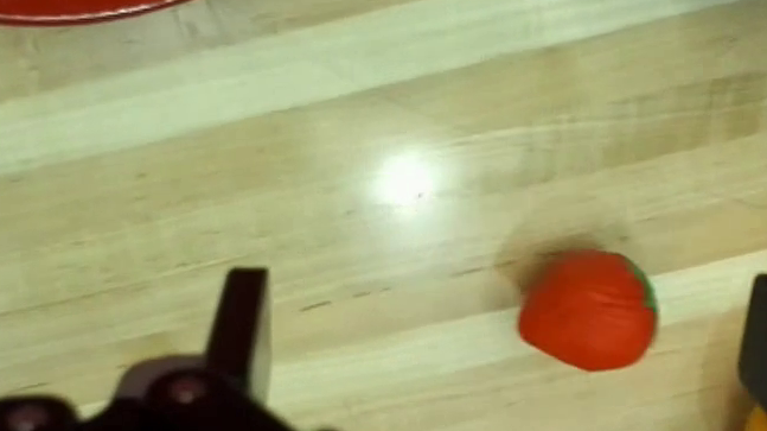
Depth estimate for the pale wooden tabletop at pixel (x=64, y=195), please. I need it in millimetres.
310 millimeters.
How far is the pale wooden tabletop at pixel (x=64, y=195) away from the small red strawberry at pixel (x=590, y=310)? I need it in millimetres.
191 millimeters.
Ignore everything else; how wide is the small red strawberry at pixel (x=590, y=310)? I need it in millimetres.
48 millimeters.
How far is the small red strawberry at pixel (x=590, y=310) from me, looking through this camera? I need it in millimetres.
308 millimeters.
